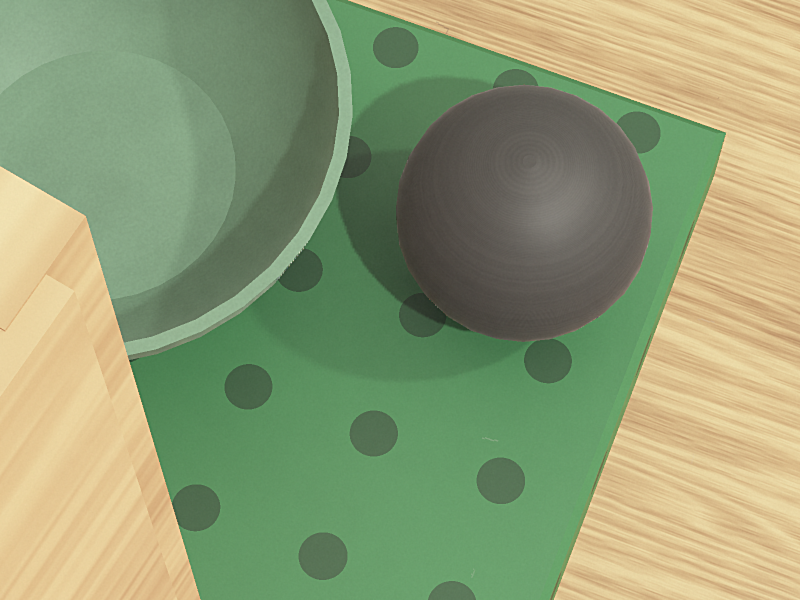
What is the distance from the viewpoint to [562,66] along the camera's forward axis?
1.377 m

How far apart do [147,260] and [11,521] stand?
0.311 meters

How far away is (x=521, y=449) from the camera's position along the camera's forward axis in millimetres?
582

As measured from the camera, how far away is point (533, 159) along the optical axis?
21.46 inches

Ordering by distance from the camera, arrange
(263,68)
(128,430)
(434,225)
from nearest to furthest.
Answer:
1. (128,430)
2. (434,225)
3. (263,68)

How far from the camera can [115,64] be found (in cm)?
61.1

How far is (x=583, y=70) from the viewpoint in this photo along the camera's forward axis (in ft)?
4.514

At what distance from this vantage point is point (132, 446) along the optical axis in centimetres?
33.0

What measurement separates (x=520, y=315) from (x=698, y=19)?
856 millimetres

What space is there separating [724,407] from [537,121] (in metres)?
0.776

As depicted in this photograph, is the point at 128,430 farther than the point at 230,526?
No

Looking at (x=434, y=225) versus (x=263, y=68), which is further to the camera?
(x=263, y=68)

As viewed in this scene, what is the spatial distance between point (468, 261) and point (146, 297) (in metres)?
0.083

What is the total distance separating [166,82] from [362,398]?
0.296ft

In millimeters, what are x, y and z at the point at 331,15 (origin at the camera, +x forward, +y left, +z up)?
(575, 15, 63)

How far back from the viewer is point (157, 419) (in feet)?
1.918

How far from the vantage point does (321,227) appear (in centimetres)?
60.1

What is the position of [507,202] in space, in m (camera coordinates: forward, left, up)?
(0.544, -0.023, 0.021)

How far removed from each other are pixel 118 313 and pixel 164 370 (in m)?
0.017

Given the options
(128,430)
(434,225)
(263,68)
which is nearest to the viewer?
(128,430)

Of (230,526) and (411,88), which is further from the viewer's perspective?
(411,88)

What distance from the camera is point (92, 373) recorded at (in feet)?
0.933

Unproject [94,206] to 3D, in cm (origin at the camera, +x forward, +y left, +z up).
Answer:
(59.9, 7.1, 2.2)
